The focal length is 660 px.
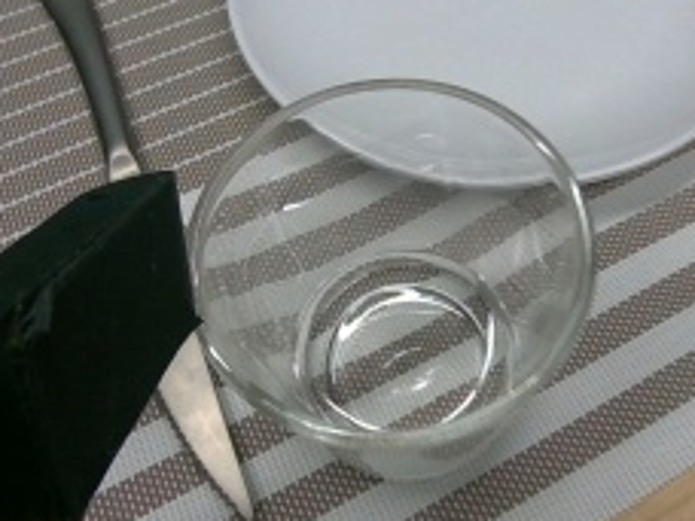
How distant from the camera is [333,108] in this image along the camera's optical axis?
13.9 cm

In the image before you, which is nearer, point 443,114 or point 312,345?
point 443,114

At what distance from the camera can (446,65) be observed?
0.23 m

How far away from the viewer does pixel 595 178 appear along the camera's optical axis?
0.20 m

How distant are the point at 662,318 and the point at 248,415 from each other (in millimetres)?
126

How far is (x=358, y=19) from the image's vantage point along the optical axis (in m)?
0.25

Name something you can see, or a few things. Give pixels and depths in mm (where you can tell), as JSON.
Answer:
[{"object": "knife", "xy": [102, 92], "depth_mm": 243}, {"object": "clear glass", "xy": [388, 281]}]

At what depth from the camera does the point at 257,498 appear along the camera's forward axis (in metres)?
0.19

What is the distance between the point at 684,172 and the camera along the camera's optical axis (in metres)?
0.21

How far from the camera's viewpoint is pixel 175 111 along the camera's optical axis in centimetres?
24.5

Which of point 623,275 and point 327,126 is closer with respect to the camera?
point 327,126

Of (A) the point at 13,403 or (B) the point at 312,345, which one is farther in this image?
(B) the point at 312,345

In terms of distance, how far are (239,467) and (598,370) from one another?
0.10m

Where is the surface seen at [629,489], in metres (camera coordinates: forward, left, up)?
(0.173, -0.076, -0.062)

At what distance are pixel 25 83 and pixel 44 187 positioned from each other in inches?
1.92

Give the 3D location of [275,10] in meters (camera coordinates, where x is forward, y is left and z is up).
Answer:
(0.243, 0.026, 0.092)

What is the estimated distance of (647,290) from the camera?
0.639 ft

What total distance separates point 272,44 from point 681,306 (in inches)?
6.39
